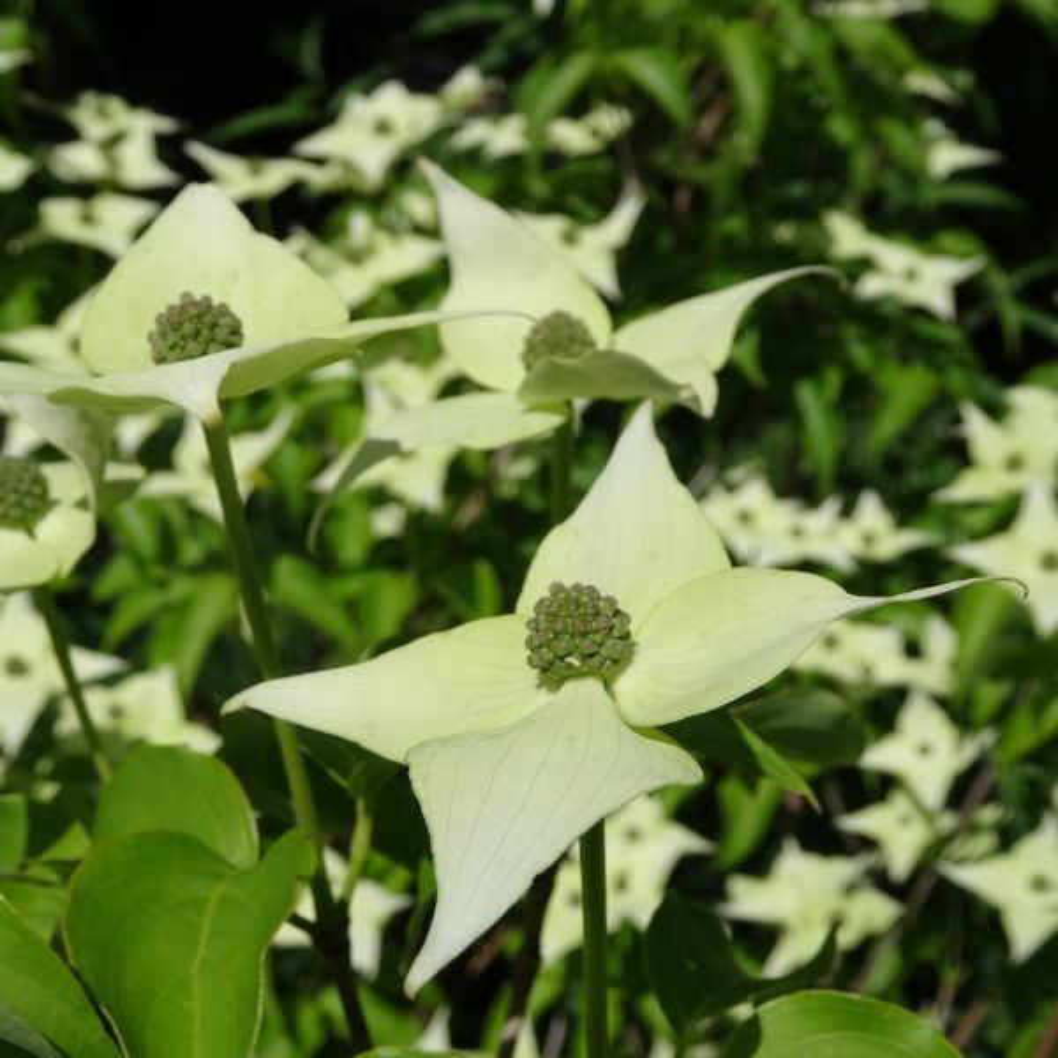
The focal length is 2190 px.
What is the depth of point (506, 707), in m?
0.22
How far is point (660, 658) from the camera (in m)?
0.21
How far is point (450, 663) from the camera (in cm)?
21.6
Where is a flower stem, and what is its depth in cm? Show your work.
Position in the image: (283, 729)
Opposite edges: (214, 422), (362, 1046)
Apparent size = √((362 − 214)² + (1046 − 422)²) = 641 px
True size ≈ 6.7 cm
Depth = focal length × true size ÷ apparent size = 2190 × 6.7 ÷ 641 = 22.9 cm
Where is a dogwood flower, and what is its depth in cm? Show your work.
Position in the image: (566, 685)
Opposite edges: (418, 796), (958, 584)
Apparent size = √((958 − 418)² + (796 − 584)²) = 580 px
True size ≈ 5.6 cm
Depth = focal length × true size ÷ apparent size = 2190 × 5.6 ÷ 580 = 21.1 cm
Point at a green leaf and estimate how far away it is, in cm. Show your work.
Position in the image: (709, 965)
Opposite edges: (646, 953), (824, 976)
Apparent size = √((824 − 646)² + (976 − 953)²) = 179 px
True size ≈ 2.1 cm
Depth = focal length × true size ÷ apparent size = 2190 × 2.1 ÷ 179 = 25.7 cm
